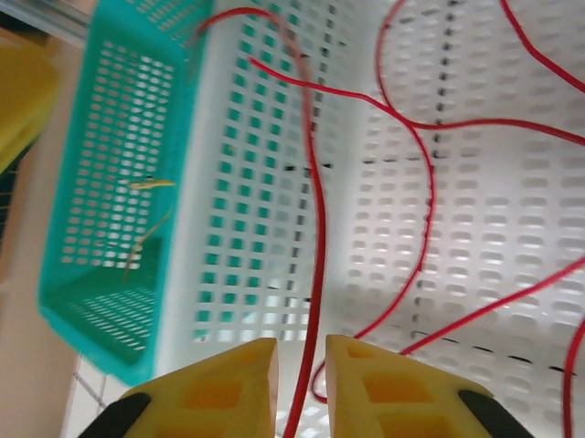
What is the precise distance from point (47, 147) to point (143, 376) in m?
0.510

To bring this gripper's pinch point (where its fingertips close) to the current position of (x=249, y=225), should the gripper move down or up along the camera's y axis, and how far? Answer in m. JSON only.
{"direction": "up", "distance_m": 0.033}

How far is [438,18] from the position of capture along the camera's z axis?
8.86 inches

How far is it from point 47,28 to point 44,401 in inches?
22.80

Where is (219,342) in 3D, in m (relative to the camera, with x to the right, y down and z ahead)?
(-0.040, 0.067, 0.201)

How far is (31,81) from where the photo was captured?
0.129 m

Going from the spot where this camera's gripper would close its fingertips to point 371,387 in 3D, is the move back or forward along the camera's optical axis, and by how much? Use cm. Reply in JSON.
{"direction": "back", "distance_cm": 2.3}

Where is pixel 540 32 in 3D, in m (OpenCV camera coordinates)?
(0.128, -0.098, 0.184)

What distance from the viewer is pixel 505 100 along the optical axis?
0.190 metres

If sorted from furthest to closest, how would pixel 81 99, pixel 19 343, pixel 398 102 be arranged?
pixel 19 343 > pixel 81 99 > pixel 398 102

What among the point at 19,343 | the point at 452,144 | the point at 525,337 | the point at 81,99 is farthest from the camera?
the point at 19,343

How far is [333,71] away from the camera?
246mm

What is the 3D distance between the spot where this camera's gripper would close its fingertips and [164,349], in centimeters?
12.3

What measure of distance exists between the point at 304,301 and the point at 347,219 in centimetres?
6.2

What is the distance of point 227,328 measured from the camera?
0.670ft

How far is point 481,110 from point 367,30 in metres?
0.107

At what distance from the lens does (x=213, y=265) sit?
200 mm

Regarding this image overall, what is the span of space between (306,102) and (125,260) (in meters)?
0.293

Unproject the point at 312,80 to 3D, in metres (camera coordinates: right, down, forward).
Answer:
(0.013, -0.094, 0.238)

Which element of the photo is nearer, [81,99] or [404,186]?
[404,186]

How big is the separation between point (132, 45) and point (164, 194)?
0.177 m

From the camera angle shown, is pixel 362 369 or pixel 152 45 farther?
pixel 152 45

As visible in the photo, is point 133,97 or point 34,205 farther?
point 34,205

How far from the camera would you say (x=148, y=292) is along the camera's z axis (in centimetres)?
37.8

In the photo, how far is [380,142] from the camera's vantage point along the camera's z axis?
23.9 centimetres

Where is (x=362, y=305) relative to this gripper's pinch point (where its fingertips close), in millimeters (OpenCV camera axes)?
(42, 18, 134)

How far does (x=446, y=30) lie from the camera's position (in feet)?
0.721
